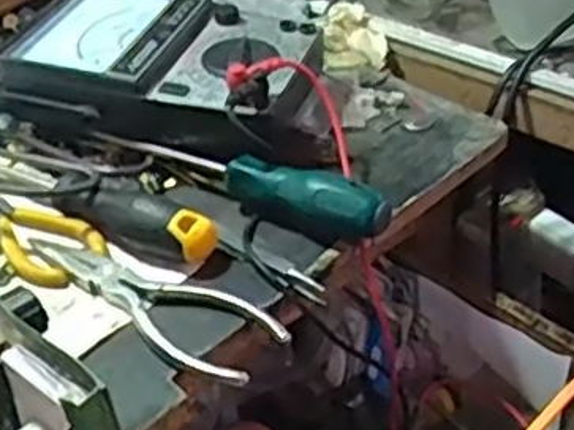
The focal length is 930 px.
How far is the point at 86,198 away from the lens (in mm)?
505

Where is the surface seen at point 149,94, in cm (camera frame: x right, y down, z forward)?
(-7.6, -6.7, 52.6)

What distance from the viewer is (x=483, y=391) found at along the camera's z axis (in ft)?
1.943

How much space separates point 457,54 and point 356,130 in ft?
0.351

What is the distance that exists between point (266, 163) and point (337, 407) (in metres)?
0.184

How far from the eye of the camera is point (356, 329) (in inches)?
24.37

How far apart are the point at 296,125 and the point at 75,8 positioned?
0.154m

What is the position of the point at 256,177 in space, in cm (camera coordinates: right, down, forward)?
(-1.6, -2.0, 50.1)

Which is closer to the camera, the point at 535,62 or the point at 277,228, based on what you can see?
the point at 277,228

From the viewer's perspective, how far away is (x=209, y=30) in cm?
58.2

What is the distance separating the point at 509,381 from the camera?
57.8cm

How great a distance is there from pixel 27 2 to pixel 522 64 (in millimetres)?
350

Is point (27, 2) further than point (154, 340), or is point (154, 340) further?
point (27, 2)

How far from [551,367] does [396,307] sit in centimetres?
10.9

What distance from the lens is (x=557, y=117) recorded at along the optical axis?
0.576 meters

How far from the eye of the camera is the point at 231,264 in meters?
0.485

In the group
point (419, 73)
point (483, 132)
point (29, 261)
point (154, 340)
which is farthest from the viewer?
point (419, 73)

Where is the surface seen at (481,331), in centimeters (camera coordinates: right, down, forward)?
(12.2, 7.3, 57.4)

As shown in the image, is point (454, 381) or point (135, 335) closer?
point (135, 335)

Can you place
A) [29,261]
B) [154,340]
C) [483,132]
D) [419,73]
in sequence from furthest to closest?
[419,73] > [483,132] > [29,261] > [154,340]

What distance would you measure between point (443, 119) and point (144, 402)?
26.4 centimetres

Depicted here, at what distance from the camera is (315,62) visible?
0.600 metres

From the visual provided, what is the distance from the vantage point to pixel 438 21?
2.178 ft
